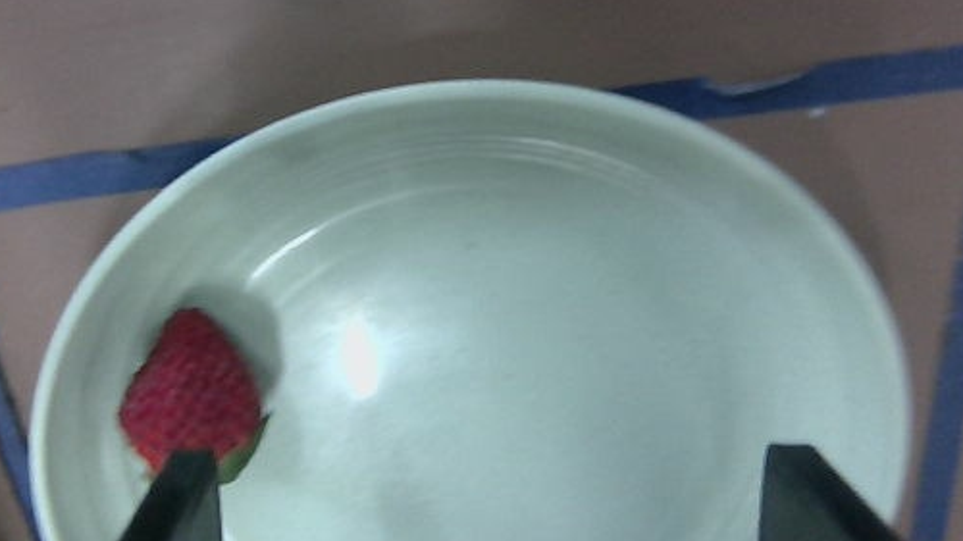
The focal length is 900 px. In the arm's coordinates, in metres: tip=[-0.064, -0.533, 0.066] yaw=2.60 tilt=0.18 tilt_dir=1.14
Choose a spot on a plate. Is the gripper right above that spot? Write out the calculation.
Plate: pixel (534, 312)
Where the gripper would land: (473, 330)
Offset right in the picture ≈ 0.014 m
Offset up in the picture ≈ 0.005 m
Picture right, in the arm's axes = (cos(yaw), sin(yaw)) = (cos(2.60), sin(2.60)) = (-0.857, 0.516)
Picture up, in the arm's axes = (-sin(yaw), cos(yaw)) = (-0.516, -0.857)
Move = offset right · picture right + offset up · picture up = 0.014 · (-0.857, 0.516) + 0.005 · (-0.516, -0.857) = (-0.015, 0.003) m
Target = tip + move = (-0.064, -0.533) + (-0.015, 0.003) = (-0.079, -0.530) m
Length of the move = √((-0.015)² + 0.003²) = 0.015 m
Lined up (within 0.02 m)? 0.015 < 0.02, so yes
